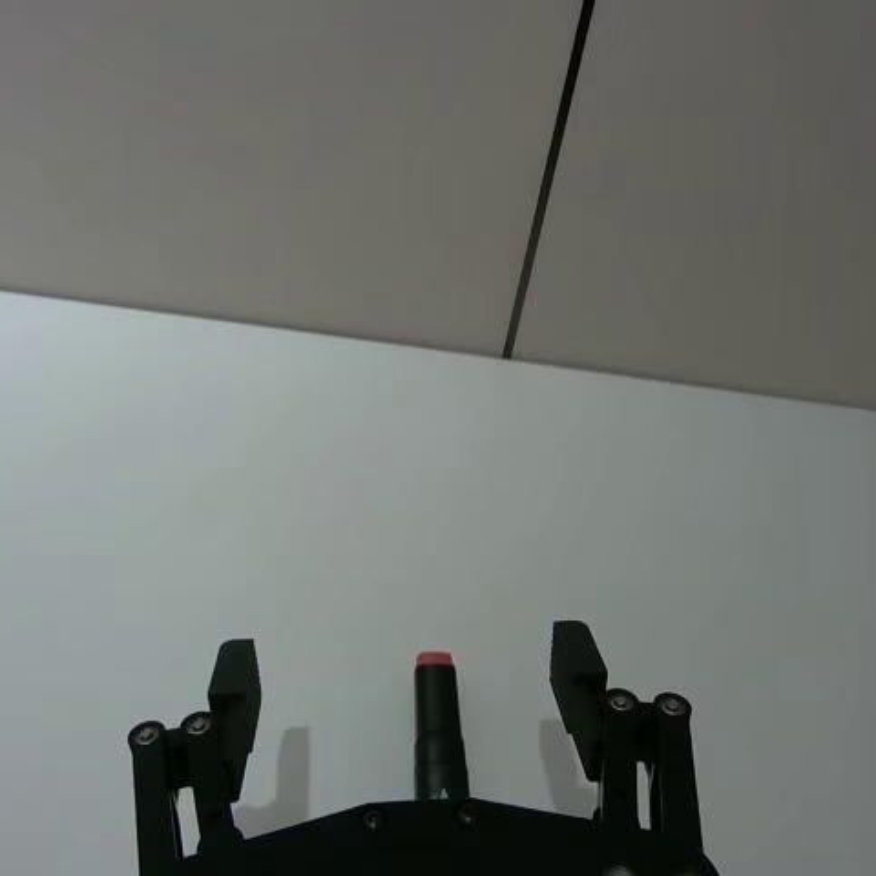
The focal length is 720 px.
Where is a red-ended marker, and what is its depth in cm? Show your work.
Position in the image: (433, 721)
Edge pixels: (415, 726), (460, 726)
Span in the image = 460 - 415 = 45 px
Physical span ≈ 1.3 cm
Depth = focal length × physical span / span in the image = 720 × 1.3 / 45 = 20.8 cm
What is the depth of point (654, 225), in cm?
29.7
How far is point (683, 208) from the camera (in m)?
0.290
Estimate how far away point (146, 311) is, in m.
0.368
